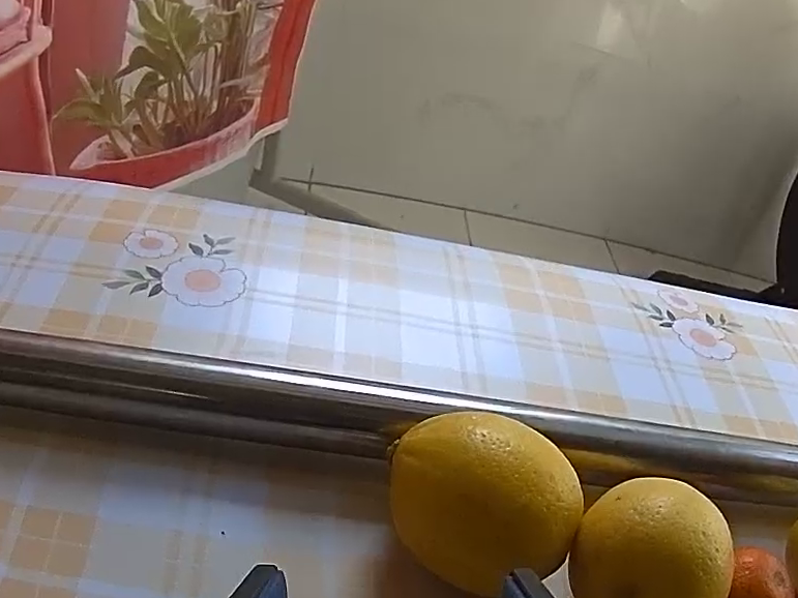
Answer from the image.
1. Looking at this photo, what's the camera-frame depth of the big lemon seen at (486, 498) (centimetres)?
About 22.4 centimetres.
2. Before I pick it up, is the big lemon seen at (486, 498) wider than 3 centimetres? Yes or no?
Yes
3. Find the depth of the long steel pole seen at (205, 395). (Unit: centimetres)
About 25.9 centimetres from the camera.
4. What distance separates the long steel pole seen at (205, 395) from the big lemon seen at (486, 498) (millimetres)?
That's roughly 102 millimetres.
